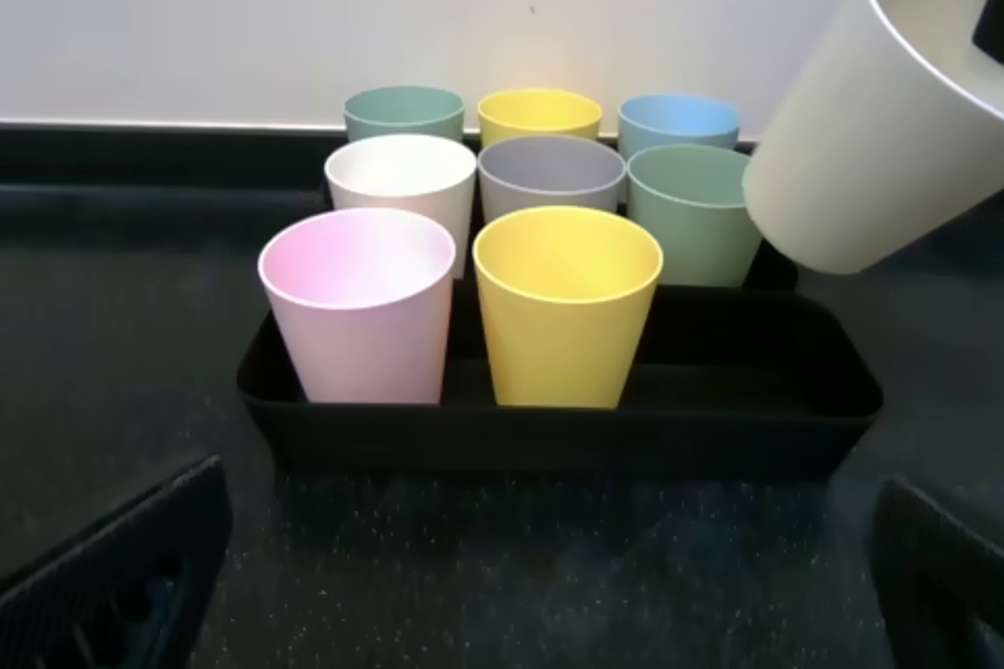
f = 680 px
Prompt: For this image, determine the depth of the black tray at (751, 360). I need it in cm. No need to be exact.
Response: Its depth is about 34 centimetres.

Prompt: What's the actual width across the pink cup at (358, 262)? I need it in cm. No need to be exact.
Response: Close to 7 centimetres.

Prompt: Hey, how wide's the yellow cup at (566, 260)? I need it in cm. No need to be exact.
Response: Around 6 centimetres, I'd say.

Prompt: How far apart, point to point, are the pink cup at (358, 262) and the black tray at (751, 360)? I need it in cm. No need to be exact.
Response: It's about 20 centimetres.

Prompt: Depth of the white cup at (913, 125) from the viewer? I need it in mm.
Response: About 184 millimetres.

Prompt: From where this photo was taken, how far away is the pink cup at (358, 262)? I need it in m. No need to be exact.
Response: It's roughly 0.29 metres from the lens.

